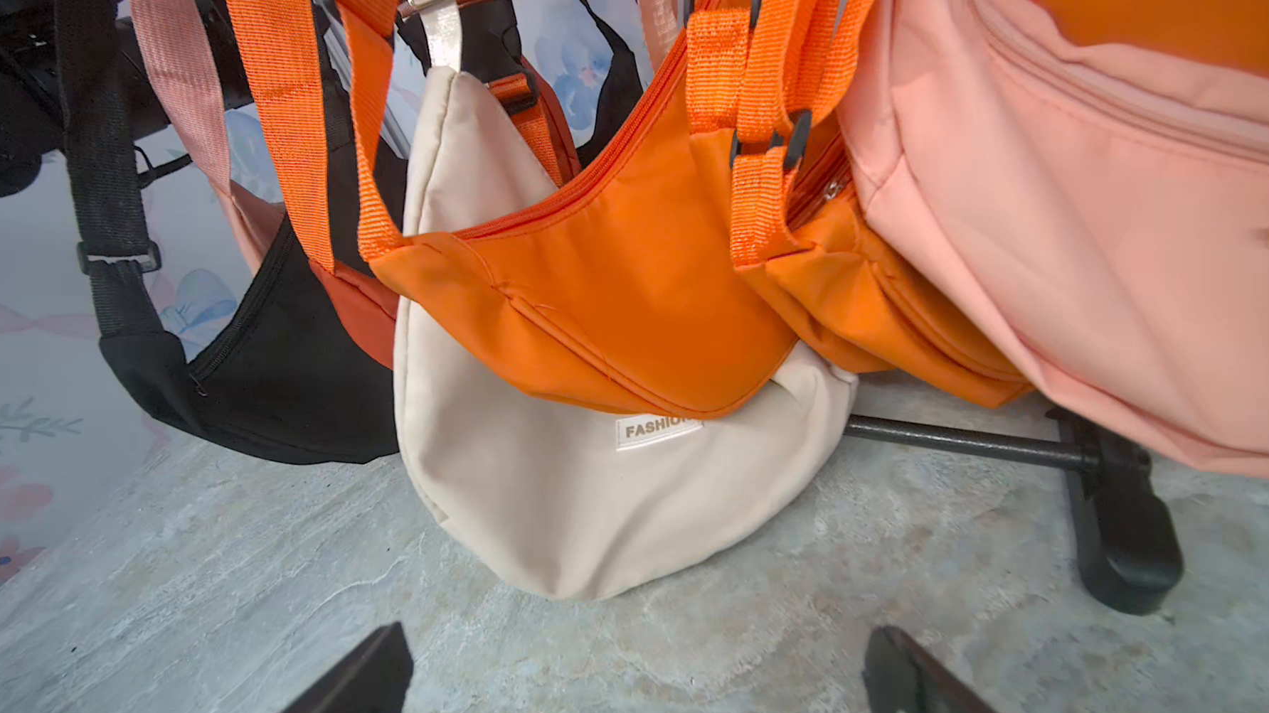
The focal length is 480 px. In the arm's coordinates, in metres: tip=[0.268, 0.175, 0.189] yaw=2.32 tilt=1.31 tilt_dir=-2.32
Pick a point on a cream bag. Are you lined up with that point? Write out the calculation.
Cream bag: at (583, 500)
Going straight down, the gripper lands: below the picture
Gap right in the picture ≈ -0.064 m
Gap up in the picture ≈ 0.115 m
Picture right, in the arm's axes = (cos(yaw), sin(yaw)) = (cos(2.32), sin(2.32)) = (-0.681, 0.732)
Picture up, in the arm's axes = (-sin(yaw), cos(yaw)) = (-0.732, -0.681)
Move = gap right × picture right + gap up × picture up = -0.064 × (-0.681, 0.732) + 0.115 × (-0.732, -0.681) = (-0.041, -0.125) m
Target = tip + move = (0.268, 0.175) + (-0.041, -0.125) = (0.227, 0.050) m
Length of the move = √((-0.041)² + (-0.125)²) = 0.132 m
Lined up (within 0.02 m)? 0.132 ≥ 0.02, so no
